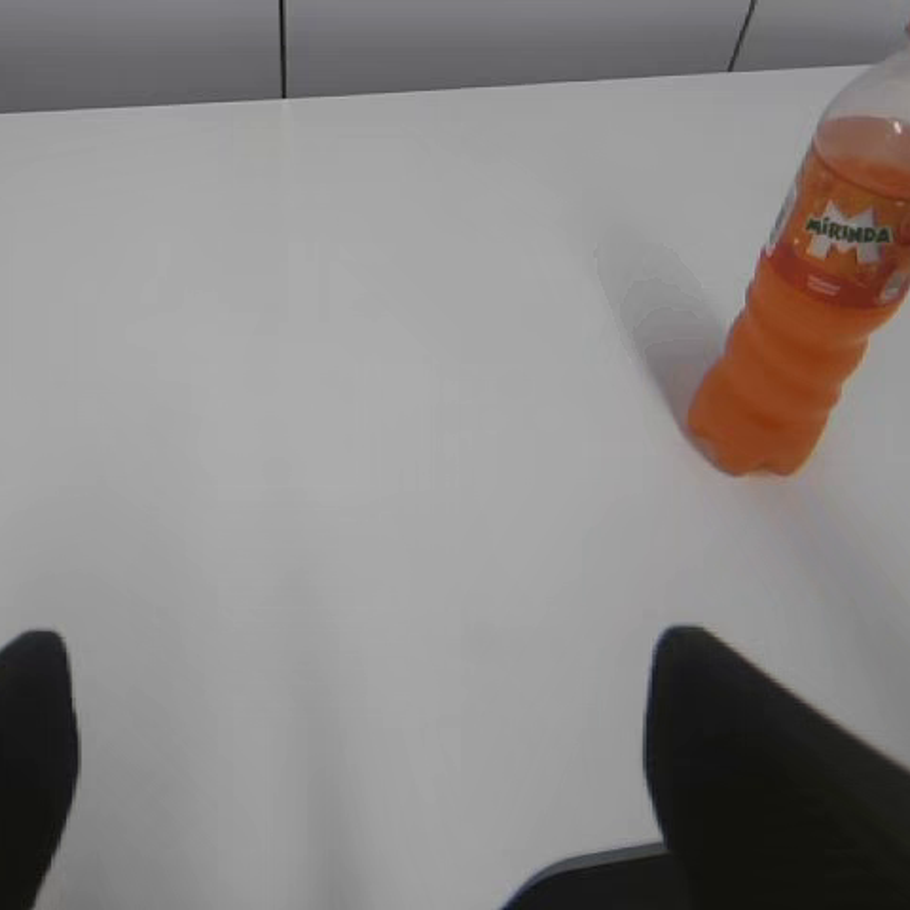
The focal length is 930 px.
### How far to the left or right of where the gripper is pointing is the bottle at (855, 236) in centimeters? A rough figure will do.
right 17

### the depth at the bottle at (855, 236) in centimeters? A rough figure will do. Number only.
32

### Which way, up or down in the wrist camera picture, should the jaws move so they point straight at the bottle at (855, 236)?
up

